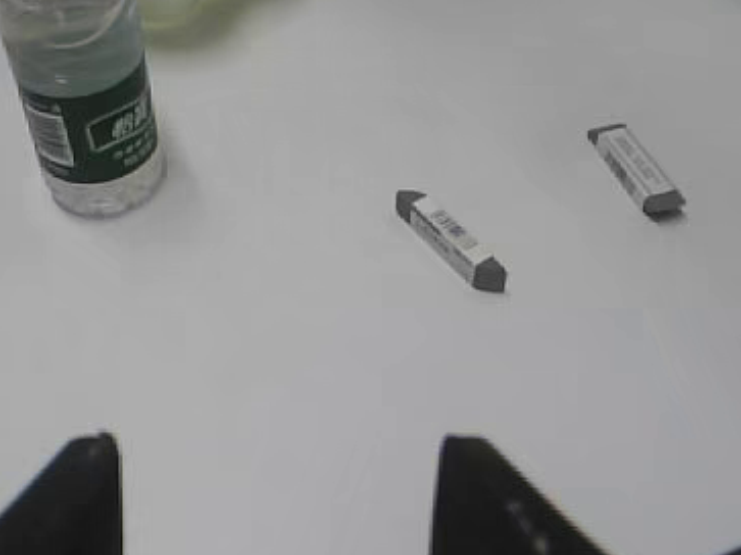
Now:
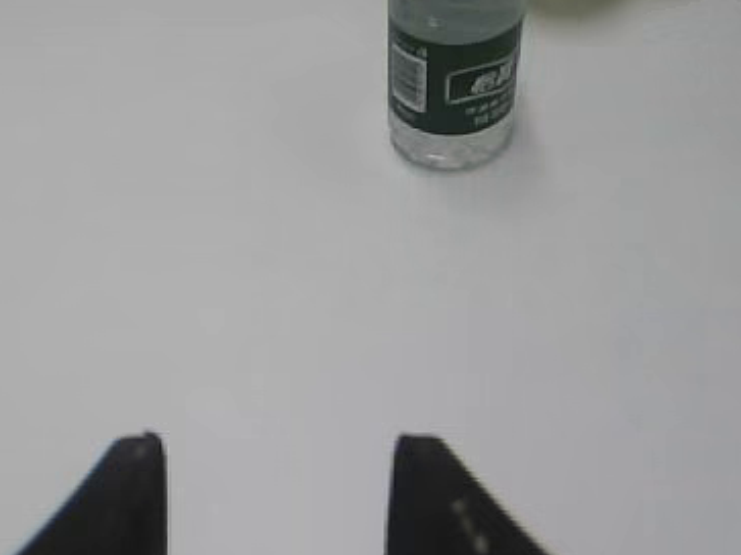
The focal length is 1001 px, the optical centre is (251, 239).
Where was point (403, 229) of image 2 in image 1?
[83, 281]
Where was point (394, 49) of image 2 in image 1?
[30, 111]
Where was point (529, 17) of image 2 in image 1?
[152, 56]
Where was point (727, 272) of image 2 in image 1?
[375, 249]
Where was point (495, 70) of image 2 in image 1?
[130, 112]
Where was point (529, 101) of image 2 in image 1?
[174, 133]
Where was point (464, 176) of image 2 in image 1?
[130, 216]
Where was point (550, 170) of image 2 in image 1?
[207, 193]
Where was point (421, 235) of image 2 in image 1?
[101, 282]
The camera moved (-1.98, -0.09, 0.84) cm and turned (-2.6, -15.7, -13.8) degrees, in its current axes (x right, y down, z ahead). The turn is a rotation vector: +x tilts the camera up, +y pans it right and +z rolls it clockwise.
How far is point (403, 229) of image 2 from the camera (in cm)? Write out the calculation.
Match in image 1: (83, 281)
Lens distortion: small
Corrected for the turn = (83, 281) rotated by (2.6, 15.7, 13.8) degrees = (357, 228)
Shift in x = 357 - 403 = -46 px
Pixels from centre = 357 - 251 = 106 px
Depth = (focal length * move right - pixels from centre * move ahead) / shift = (1001 * (-1.98) - 106 * 0.84) / (-46) = (-1981.98 - 89.04) / (-46) = -2071.02 / (-46) = 45.0 cm
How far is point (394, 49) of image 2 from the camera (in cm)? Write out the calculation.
Match in image 1: (30, 111)
Lens distortion: small
Corrected for the turn = (30, 111) rotated by (2.6, 15.7, 13.8) degrees = (347, 52)
Shift in x = 347 - 394 = -47 px
Pixels from centre = 347 - 251 = 96 px
Depth = (focal length * move right - pixels from centre * move ahead) / shift = (1001 * (-1.98) - 96 * 0.84) / (-47) = (-1981.98 - 80.64) / (-47) = -2062.62 / (-47) = 43.9 cm
